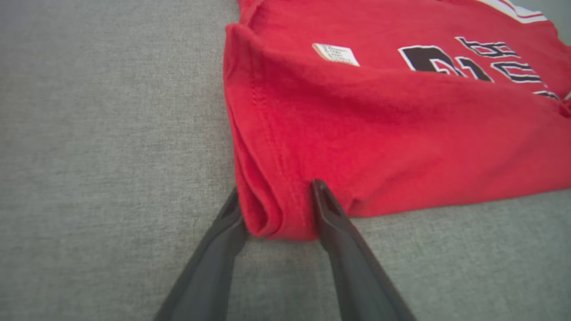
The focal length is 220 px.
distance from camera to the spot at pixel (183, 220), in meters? Around 0.092 meters.
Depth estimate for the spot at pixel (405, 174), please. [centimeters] About 11.5 centimeters.
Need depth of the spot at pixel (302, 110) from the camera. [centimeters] Depth: 11.8 centimeters.
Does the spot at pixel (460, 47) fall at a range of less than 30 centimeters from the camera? Yes.
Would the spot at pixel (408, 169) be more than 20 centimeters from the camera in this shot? No.
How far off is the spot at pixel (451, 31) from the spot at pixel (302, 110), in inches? Somewhere around 7.8 inches.
